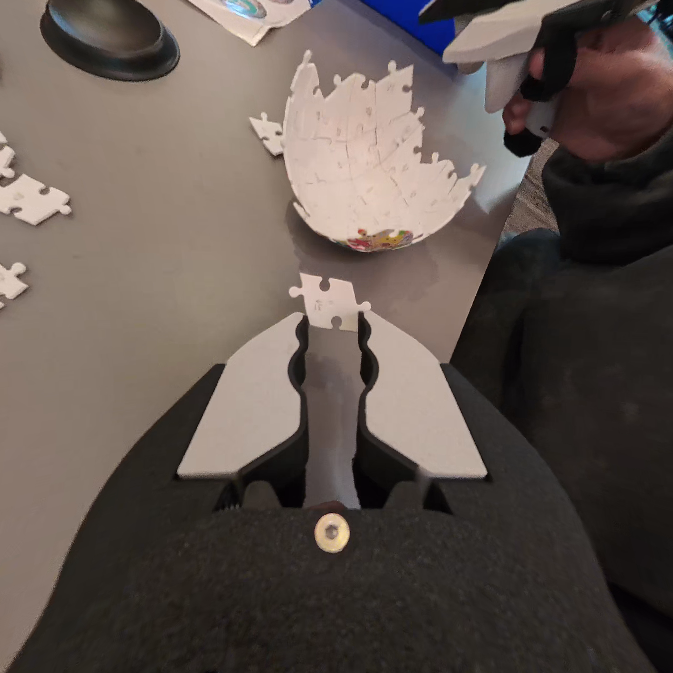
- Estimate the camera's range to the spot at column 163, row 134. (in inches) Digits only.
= 8.3
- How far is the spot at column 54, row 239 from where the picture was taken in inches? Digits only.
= 6.5
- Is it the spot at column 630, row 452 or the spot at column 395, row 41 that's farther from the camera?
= spot at column 395, row 41
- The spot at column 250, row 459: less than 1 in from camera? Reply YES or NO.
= NO
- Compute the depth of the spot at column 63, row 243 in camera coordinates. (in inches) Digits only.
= 6.6
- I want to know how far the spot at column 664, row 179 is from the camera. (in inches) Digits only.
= 9.6
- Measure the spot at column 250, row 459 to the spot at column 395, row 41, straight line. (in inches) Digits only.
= 19.5
